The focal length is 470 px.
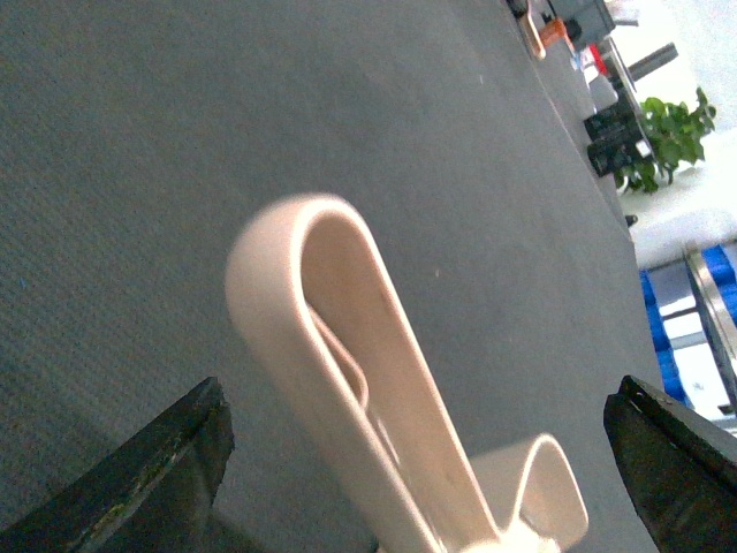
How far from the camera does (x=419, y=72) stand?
0.469m

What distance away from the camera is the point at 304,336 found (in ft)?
0.237

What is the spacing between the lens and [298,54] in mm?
295

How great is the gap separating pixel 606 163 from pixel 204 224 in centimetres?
128.5

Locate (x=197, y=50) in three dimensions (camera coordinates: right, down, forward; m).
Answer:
(-0.088, -0.115, 0.223)

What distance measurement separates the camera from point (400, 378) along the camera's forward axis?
95 mm

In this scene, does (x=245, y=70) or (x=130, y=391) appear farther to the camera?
(x=245, y=70)

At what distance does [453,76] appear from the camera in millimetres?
555

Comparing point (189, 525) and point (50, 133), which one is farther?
point (50, 133)

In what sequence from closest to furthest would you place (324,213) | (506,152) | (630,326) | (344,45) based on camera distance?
(324,213) < (344,45) < (506,152) < (630,326)

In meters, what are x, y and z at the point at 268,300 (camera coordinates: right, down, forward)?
(-0.017, 0.002, 0.071)

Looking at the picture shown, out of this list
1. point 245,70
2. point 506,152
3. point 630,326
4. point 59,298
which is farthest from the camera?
point 630,326

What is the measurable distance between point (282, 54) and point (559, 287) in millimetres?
430

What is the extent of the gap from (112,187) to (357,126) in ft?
0.634

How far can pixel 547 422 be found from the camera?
393 mm

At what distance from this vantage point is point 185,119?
0.662 feet

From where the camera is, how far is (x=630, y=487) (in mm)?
98

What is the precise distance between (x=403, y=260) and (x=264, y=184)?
0.111 metres

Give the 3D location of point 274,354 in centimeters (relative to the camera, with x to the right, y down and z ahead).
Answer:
(-1.7, 1.1, 7.7)

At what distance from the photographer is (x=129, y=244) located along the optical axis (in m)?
0.162

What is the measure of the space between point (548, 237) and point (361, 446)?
59.6 cm

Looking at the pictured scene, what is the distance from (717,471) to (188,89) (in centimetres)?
22.8
